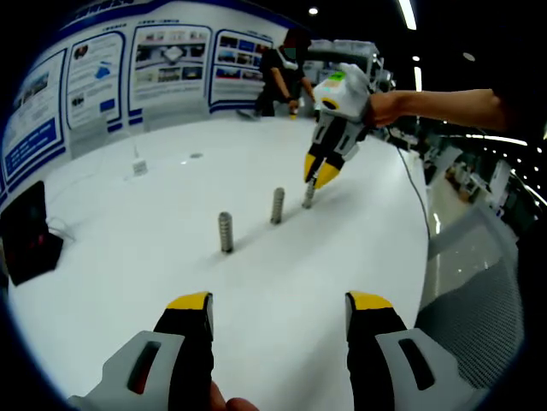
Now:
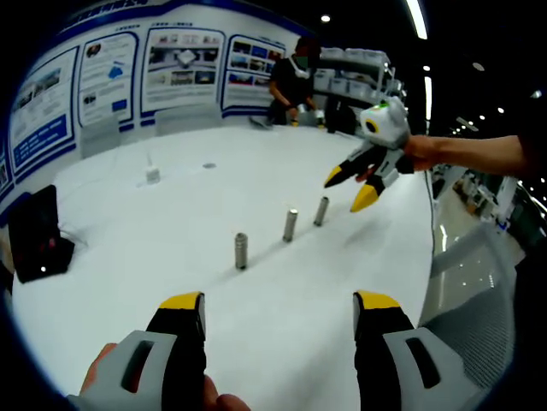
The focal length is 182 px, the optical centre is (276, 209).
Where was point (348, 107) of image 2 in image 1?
hidden
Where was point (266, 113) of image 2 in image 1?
[254, 106]
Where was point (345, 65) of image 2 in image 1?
[333, 56]
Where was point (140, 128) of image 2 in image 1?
[128, 127]
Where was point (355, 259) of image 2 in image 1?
[346, 241]
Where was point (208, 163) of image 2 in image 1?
[195, 154]
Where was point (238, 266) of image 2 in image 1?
[224, 250]
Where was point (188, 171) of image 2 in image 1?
[175, 162]
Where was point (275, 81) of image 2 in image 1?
[262, 74]
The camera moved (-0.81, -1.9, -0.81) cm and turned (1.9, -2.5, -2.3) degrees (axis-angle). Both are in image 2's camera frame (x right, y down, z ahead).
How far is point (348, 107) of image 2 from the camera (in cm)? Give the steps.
Same point in image 1: hidden, so can't triangulate
Estimated depth ≈ 206.9 cm
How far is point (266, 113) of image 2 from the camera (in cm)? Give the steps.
Same point in image 1: (254, 106)
Lens distortion: too large to triangulate
Estimated depth ≈ 248.7 cm
